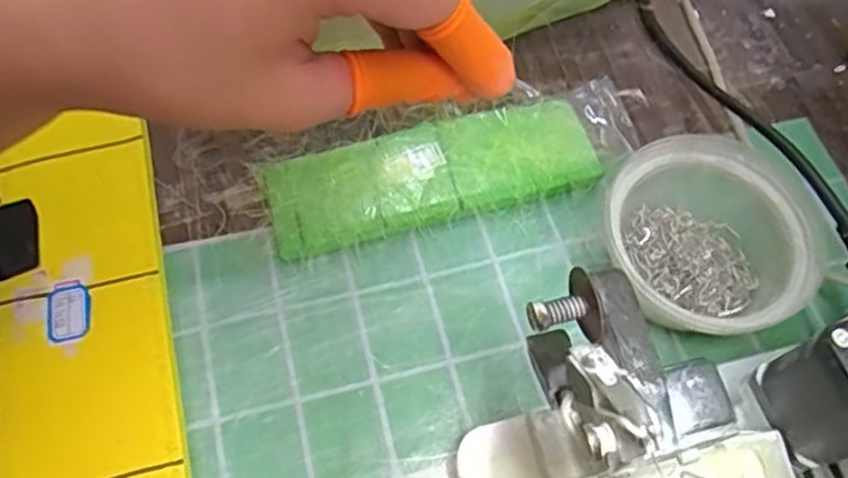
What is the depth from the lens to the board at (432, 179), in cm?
37.2
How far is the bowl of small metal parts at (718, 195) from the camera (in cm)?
33.8
